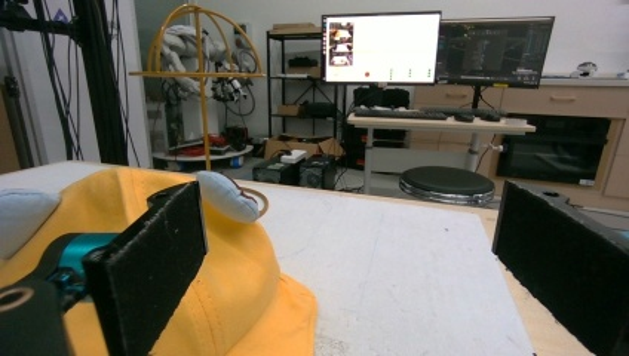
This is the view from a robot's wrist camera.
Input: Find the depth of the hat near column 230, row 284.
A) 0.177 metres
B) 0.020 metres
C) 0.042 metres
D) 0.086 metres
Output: A) 0.177 metres
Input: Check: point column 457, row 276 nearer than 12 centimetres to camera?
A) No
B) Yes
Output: A) No
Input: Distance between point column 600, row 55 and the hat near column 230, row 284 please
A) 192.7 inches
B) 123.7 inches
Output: B) 123.7 inches
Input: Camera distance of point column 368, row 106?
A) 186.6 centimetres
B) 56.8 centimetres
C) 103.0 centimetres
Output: A) 186.6 centimetres
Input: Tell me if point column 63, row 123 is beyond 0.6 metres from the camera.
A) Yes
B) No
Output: A) Yes
